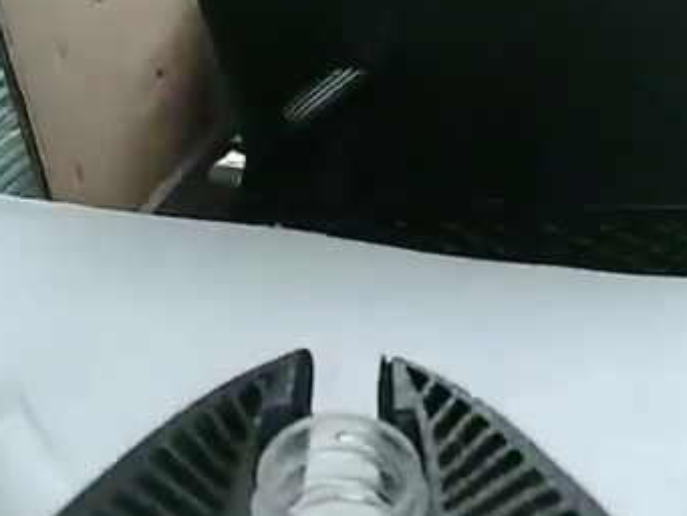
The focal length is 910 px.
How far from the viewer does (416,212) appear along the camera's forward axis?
57.9 cm

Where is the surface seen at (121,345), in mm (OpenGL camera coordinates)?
(-101, -40, -421)

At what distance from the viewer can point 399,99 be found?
1.741 ft

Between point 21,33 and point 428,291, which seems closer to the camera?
point 428,291

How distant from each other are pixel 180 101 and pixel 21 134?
0.261 m

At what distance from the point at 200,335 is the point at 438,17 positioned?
0.212m

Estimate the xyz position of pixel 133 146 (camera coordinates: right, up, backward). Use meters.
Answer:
(-0.285, 0.152, -1.260)

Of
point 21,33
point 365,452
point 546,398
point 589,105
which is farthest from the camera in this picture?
point 21,33

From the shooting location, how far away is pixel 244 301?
0.447 meters

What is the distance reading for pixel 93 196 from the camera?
1.196m

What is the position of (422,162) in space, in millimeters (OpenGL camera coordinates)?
(48, 59, -556)

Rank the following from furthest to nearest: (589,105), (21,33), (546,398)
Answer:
(21,33)
(589,105)
(546,398)

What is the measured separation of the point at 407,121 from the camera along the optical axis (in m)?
0.539

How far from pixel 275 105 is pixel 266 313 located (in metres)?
0.177

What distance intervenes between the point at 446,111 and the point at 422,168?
4.6cm

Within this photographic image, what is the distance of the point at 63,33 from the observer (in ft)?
3.671

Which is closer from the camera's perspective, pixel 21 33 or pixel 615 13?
pixel 615 13

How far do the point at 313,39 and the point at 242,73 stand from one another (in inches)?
2.21

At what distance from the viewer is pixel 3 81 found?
3.673 ft

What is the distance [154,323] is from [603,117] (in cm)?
26.7

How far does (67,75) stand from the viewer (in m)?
1.131

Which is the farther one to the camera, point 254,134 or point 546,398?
point 254,134

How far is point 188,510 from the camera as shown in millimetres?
104
